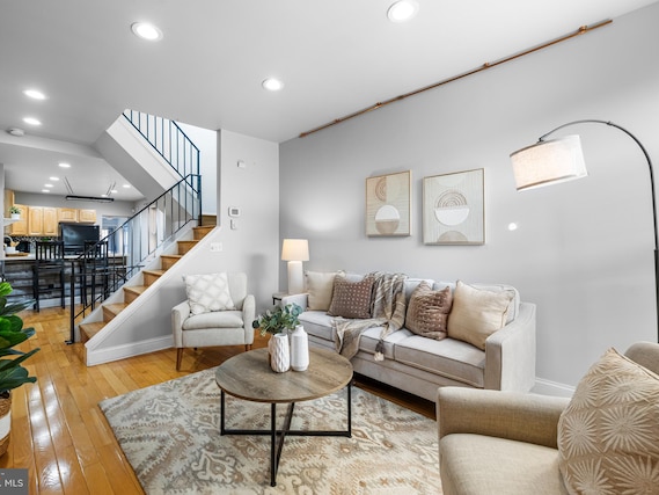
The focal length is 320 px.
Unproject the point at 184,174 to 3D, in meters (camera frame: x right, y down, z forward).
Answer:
(-2.41, -1.22, 5.29)

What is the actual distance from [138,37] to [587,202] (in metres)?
3.40

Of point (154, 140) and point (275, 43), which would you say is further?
point (154, 140)

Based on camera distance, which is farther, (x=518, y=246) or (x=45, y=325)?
(x=45, y=325)

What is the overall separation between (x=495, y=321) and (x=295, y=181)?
3.09 meters

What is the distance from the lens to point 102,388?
2.61 meters

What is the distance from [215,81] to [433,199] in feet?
7.51

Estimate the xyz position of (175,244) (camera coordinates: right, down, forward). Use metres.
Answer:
(-2.20, -0.05, 4.52)

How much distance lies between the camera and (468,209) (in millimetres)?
2847

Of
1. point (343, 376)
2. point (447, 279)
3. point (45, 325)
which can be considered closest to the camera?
point (343, 376)

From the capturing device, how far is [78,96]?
10.4 feet

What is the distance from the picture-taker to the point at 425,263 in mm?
3150

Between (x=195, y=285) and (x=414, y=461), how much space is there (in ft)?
8.44

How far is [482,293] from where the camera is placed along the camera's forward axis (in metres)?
2.36

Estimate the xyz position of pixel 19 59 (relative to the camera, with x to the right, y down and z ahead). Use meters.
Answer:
(-2.50, -1.51, 2.51)

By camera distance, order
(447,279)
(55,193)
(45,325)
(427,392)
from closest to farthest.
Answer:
(427,392)
(447,279)
(45,325)
(55,193)

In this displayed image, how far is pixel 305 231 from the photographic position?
433cm

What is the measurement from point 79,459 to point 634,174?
380 centimetres

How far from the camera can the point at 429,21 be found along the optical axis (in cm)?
219

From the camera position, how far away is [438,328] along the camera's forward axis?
8.01 ft

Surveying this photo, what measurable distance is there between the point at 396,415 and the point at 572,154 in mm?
1922

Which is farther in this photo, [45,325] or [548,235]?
[45,325]

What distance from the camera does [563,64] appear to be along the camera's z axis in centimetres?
243
